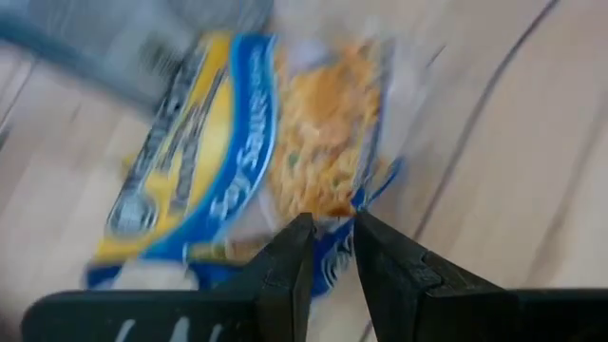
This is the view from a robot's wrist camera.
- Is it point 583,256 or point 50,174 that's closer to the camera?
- Point 583,256 is in front.
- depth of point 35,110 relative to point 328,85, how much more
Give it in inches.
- Looks like 3.8 inches.
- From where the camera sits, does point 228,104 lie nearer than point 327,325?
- yes
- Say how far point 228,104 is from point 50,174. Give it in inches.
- It's about 6.8 inches.
